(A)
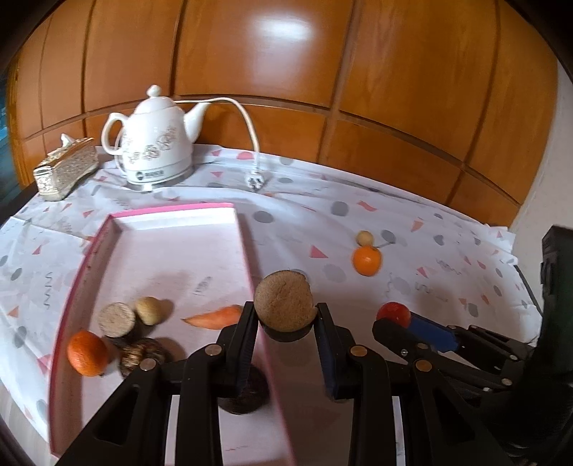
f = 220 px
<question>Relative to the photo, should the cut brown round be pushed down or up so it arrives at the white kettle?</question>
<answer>Up.</answer>
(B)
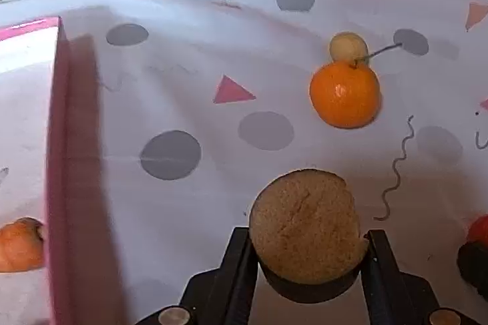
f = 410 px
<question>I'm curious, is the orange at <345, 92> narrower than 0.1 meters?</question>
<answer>Yes.</answer>
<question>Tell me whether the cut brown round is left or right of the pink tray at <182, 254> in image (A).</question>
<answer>Right.</answer>
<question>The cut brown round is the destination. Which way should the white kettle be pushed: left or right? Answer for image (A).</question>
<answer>Right.</answer>
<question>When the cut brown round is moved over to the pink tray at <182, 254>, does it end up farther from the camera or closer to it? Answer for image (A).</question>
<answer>Farther.</answer>
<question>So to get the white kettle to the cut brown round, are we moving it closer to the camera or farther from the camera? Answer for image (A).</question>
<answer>Closer.</answer>
